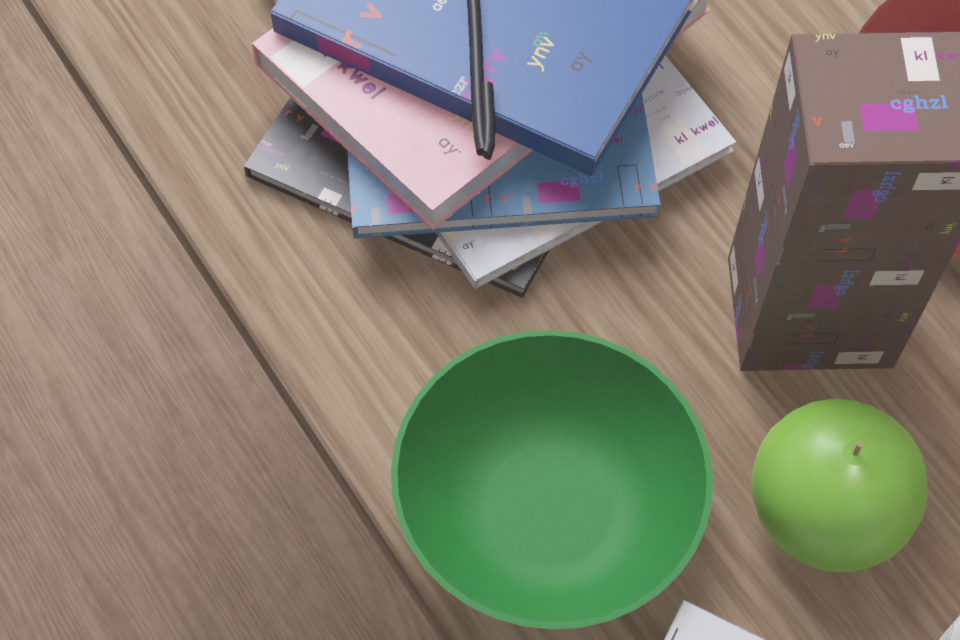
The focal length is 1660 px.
Question: Let me know the depth of the bowl located at x=552, y=479. Reply in plain English.
Answer: I'd estimate 0.79 m.

Question: The box located at x=849, y=202 and the surface at x=950, y=327: which one is nearer to the camera? Reply in plain English.
Answer: Going with the box located at x=849, y=202.

Question: Which one is more distant from the lens: the surface at x=929, y=504 or the surface at x=118, y=470? Reply in plain English.
Answer: The surface at x=118, y=470 is the more distant one.

Question: Estimate the distance that separates the box located at x=849, y=202 and the surface at x=214, y=125. Reply in plain English.
Answer: Somewhere around 0.36 m.

Question: distance from camera to the surface at x=214, y=125? Reply in plain English.
Answer: Roughly 0.89 m from the viewpoint.

